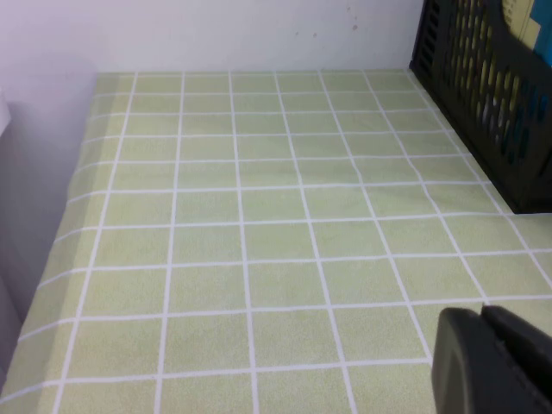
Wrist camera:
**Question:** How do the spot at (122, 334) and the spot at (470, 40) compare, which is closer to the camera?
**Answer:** That would be the spot at (122, 334).

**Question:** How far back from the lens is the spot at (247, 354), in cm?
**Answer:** Maybe 29.6cm.

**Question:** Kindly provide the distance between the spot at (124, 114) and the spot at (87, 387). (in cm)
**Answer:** Best guess: 28.7cm.

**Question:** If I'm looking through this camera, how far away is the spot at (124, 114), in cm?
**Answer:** It's 49.3cm away.

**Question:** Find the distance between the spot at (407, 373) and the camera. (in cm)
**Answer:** Estimated at 29.0cm.

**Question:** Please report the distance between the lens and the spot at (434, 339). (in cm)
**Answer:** Estimated at 30.9cm.

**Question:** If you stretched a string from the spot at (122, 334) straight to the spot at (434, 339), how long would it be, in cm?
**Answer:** 18.1cm

